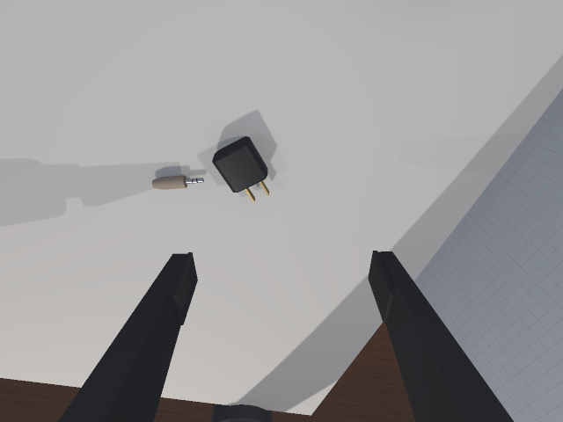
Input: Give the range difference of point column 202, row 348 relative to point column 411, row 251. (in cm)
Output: 6.9 cm
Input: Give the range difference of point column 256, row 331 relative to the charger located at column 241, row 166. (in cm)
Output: 13.1 cm
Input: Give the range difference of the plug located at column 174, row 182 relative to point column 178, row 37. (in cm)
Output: 4.3 cm
